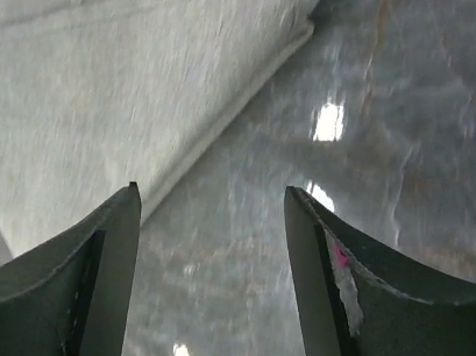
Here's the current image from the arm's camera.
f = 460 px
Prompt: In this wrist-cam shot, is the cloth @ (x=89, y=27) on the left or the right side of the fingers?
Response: Easy: left.

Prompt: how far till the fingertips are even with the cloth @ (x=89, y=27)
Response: It's 4.8 in.

